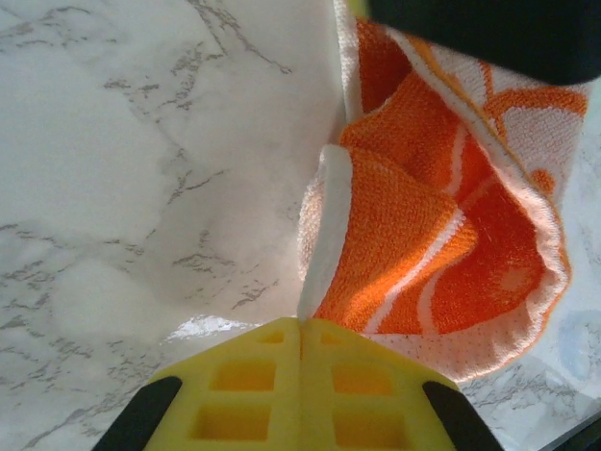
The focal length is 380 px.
camera depth of the point at [115, 51]: 9.0 cm
farther from lens, the point at [68, 150] or the point at [571, 193]: the point at [571, 193]
the point at [82, 112] z distance from camera: 8.8 cm
